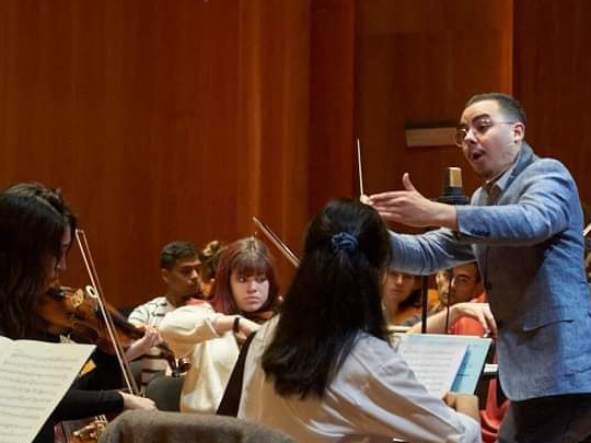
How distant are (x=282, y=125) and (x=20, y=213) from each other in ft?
20.5

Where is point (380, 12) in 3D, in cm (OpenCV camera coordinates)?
(52, -129, 935)

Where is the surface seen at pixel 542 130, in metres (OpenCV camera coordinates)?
(1.42, -0.52, 8.68)

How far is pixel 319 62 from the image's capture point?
10.8m

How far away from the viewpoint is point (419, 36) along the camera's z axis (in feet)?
30.2

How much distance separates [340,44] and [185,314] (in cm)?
587

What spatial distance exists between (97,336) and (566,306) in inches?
50.8

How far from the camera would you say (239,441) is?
2.80m

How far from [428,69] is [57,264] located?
564 centimetres

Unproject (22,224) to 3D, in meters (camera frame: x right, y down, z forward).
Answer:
(-0.66, 0.01, 3.68)

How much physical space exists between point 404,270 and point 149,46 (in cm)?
543

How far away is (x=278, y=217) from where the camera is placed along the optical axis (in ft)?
32.3

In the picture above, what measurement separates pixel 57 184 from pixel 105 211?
0.39 m

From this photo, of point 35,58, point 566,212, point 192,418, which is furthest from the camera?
point 35,58

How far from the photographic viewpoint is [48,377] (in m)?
3.07

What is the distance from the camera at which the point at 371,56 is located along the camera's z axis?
9313 mm

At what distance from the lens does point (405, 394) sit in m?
3.01

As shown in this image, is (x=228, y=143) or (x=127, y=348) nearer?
(x=127, y=348)

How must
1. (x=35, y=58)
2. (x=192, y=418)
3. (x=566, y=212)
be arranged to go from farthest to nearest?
(x=35, y=58) > (x=566, y=212) > (x=192, y=418)

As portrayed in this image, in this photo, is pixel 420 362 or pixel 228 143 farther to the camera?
pixel 228 143

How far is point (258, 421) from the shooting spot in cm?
310

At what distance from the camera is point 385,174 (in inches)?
361

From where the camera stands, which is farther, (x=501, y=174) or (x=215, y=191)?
(x=215, y=191)
